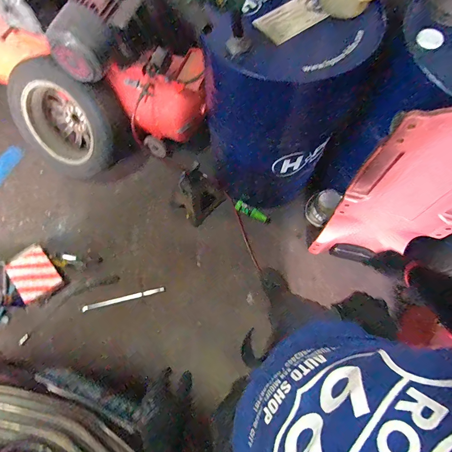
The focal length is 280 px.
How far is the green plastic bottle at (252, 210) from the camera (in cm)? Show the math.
Endpoints: (234, 203), (270, 220)
Physical size ≈ 21.4 cm
Size in the image = √((270 − 234)² + (220 − 203)²) = 40 px
Distance = focal length × physical size ÷ size in the image = 280 × 21.4 ÷ 40 = 149.8 cm
